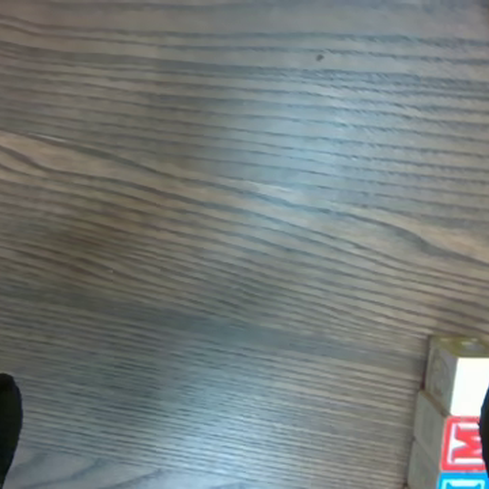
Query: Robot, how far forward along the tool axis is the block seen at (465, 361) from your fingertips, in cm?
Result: Estimated 9.5 centimeters.
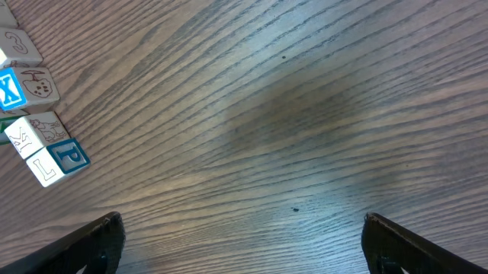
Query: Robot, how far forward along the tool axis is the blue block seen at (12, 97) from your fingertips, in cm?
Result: Estimated 12.3 centimeters.
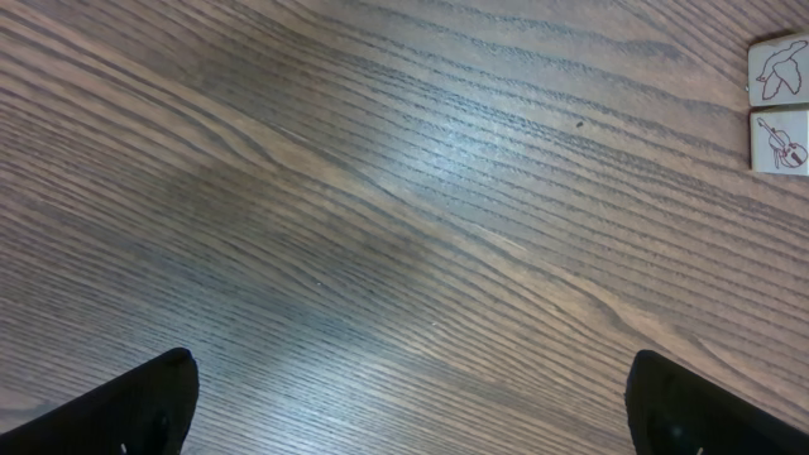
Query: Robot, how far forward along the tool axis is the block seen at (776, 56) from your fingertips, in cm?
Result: Estimated 13.3 centimeters.
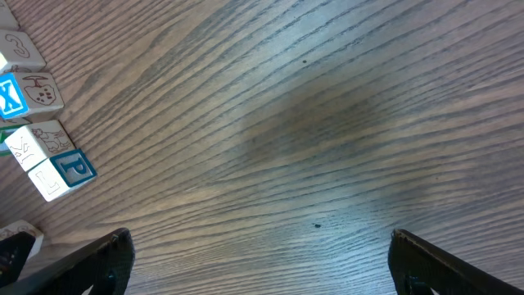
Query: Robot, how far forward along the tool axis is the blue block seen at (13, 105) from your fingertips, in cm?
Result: Estimated 12.3 centimeters.
